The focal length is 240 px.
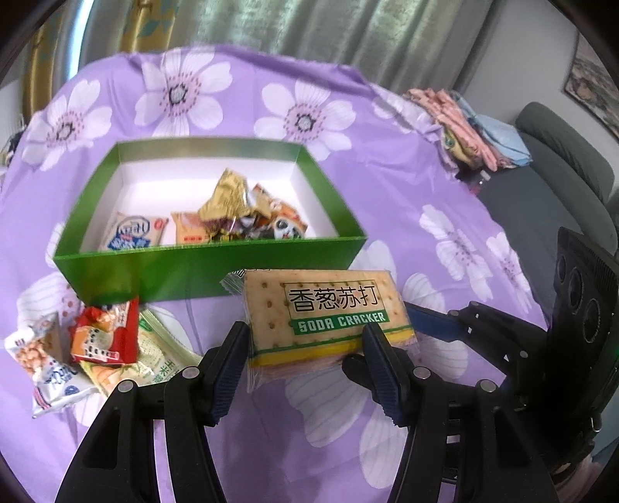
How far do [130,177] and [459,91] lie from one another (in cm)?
151.9

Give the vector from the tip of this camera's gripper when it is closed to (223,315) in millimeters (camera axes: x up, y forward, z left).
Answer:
(-8, 52, 68)

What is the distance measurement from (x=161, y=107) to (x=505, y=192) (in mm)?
908

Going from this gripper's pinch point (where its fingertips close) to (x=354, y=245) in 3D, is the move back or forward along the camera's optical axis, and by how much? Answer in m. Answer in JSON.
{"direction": "forward", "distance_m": 0.063}

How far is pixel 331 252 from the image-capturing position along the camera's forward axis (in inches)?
7.52

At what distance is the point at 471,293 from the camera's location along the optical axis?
1.014ft

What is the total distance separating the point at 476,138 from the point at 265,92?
0.593m

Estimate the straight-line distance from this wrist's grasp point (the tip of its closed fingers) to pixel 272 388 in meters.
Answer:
0.066

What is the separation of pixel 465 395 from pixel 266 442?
128mm

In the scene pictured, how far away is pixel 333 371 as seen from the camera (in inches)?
7.02

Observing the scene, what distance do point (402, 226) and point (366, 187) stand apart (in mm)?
102

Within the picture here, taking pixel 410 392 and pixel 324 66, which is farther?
pixel 324 66

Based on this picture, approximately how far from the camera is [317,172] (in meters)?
0.262

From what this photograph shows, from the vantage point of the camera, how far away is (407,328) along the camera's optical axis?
4.95 inches

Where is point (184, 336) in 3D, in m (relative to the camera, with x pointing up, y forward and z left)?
(-0.056, 0.160, 0.095)

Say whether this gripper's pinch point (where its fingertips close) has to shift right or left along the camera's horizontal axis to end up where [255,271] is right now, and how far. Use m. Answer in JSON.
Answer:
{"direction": "left", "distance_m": 0.025}

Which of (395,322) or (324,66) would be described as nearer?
(395,322)

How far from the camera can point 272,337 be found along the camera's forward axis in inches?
3.84

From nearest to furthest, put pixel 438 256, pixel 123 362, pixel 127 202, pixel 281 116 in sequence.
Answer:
pixel 123 362 < pixel 127 202 < pixel 438 256 < pixel 281 116

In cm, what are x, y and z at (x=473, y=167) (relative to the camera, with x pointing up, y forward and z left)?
(30.9, 58.1, -53.5)

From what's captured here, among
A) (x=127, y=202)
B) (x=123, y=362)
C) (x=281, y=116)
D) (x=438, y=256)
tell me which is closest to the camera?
(x=123, y=362)

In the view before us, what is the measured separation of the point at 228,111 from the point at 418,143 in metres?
0.449

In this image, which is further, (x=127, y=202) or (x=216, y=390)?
(x=127, y=202)

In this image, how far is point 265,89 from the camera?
0.389 meters

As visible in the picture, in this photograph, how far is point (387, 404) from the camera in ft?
0.235

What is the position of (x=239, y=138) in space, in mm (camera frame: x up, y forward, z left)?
(155, 257, 84)

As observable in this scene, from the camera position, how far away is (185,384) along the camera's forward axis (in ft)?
0.212
